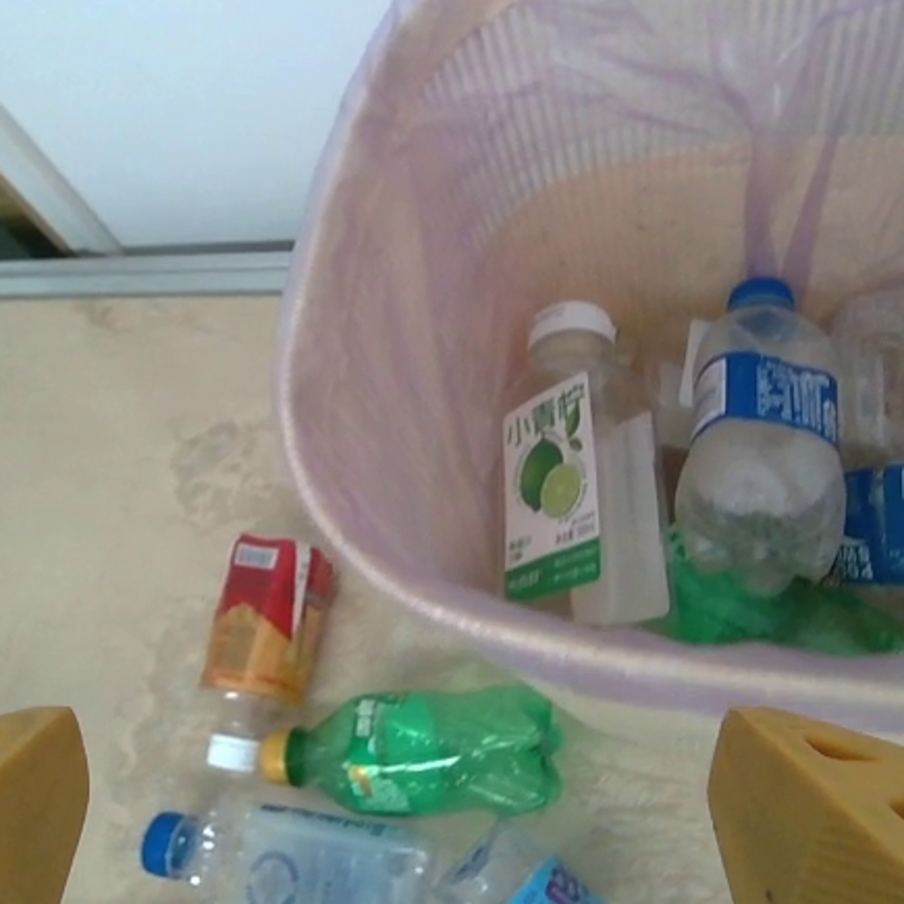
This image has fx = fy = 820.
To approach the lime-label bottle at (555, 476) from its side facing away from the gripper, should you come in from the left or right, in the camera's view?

right

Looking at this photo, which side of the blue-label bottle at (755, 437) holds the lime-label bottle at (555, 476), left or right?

left

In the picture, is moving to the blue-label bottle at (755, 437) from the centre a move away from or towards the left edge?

away from

